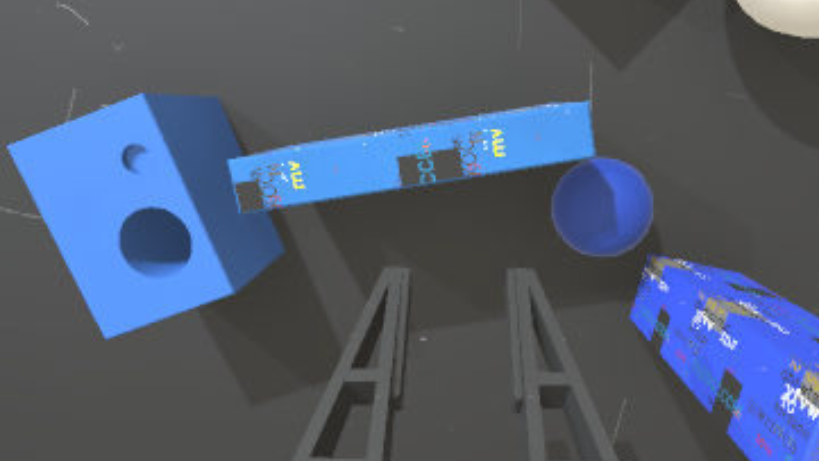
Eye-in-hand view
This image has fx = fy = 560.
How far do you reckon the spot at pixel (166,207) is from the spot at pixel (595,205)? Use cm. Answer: 14.9 cm
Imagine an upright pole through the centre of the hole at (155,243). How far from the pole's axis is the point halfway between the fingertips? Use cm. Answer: 10.2 cm
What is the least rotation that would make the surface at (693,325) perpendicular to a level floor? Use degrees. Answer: 0°
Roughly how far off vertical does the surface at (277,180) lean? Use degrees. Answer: 90°
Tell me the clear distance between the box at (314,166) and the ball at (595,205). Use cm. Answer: 1.0 cm
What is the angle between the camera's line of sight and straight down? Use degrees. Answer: 13°
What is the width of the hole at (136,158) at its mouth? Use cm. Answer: 1.0 cm
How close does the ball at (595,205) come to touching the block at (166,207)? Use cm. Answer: 11.7 cm
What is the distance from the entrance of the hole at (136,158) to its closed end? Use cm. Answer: 0.3 cm
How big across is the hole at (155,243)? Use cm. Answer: 2.5 cm
